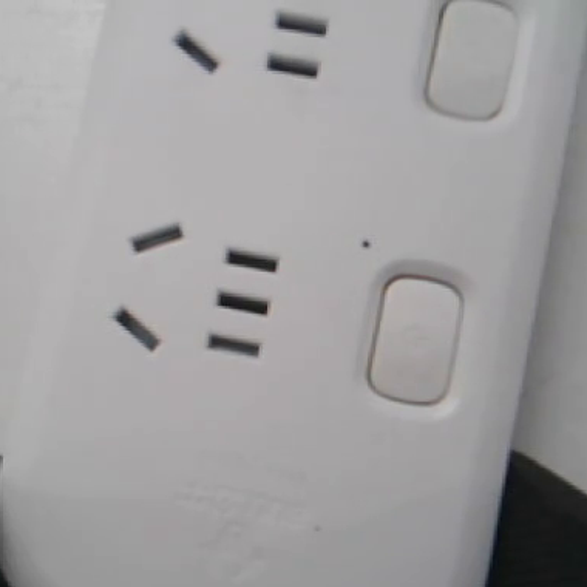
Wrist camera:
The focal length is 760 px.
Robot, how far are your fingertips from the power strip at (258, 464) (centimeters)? about 1.7 cm
